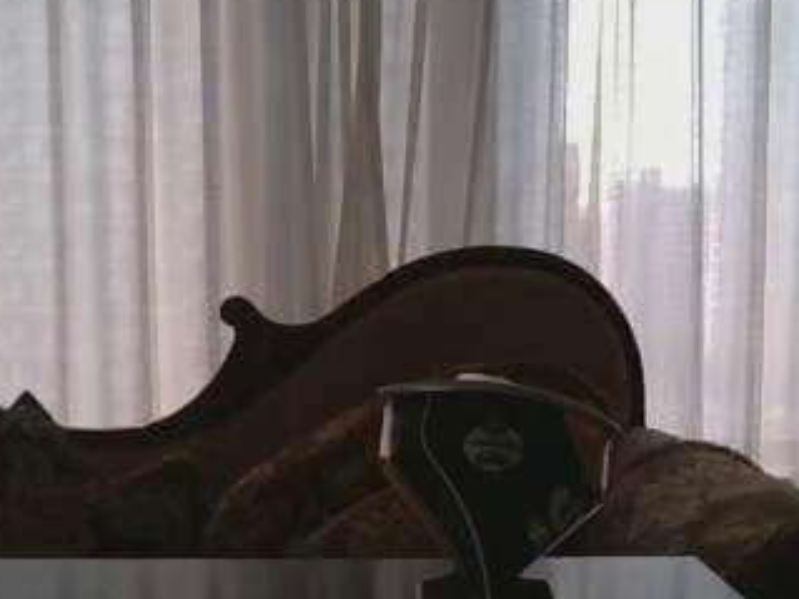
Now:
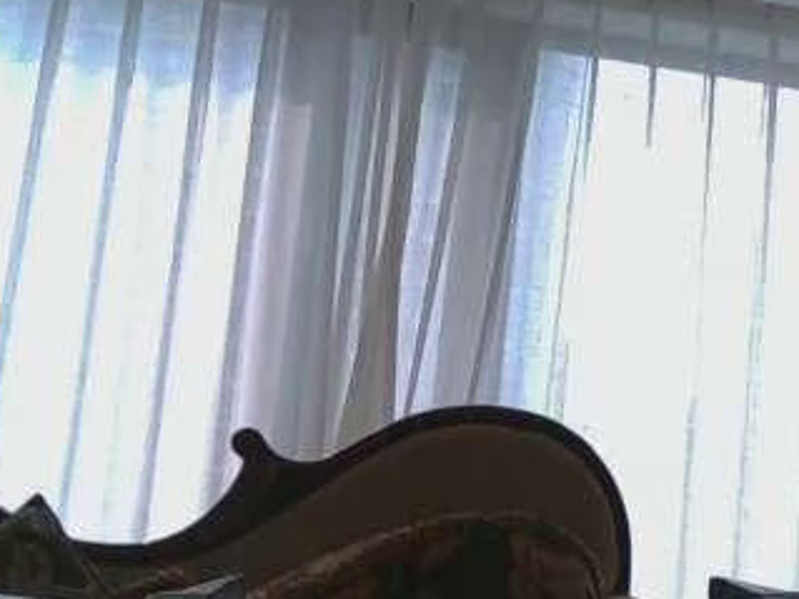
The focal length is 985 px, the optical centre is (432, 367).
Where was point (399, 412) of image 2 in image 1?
[394, 253]
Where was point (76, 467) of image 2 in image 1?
[65, 353]
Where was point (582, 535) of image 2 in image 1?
[592, 374]
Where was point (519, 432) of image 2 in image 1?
[519, 270]
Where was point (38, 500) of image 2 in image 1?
[28, 397]
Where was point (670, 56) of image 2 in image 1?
out of view
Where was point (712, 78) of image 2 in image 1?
out of view
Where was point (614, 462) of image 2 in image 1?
[620, 288]
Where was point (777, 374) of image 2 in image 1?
[786, 175]
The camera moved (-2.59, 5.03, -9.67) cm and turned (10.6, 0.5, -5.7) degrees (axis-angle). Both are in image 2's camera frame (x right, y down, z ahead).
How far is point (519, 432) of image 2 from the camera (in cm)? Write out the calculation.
In image 1: (519, 270)
Lens distortion: small
With the camera's turn undone = (519, 270) rotated by (-10.6, -0.5, 5.7) degrees = (510, 461)
Disparity in y = 461 − 432 = 29 px
Pixels from centre = 461 − 367 = 94 px
Depth = (focal length × move down − pixels from centre × move ahead) / disparity = (985 × 5.03 − 94 × (-9.67)) / 29 = (4954.55 − (-908.98)) / 29 = 5863.53 / 29 = 202.2 cm
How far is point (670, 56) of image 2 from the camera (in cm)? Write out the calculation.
In image 1: out of view, so can't triangulate
Depth by eye ≈ 287.7 cm
